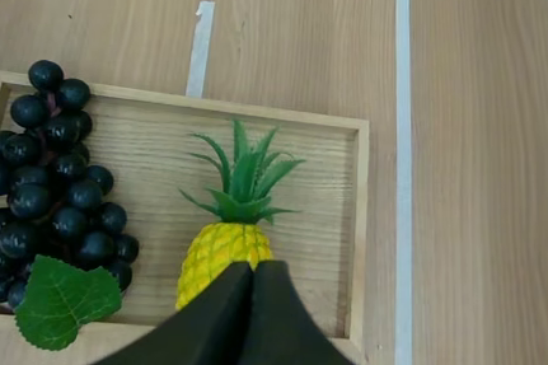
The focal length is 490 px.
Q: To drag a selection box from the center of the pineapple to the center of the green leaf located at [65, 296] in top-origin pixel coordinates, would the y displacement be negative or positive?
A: Positive.
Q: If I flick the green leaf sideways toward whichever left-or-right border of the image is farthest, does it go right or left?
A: Right.
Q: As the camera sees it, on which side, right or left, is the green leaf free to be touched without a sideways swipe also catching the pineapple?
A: Left.
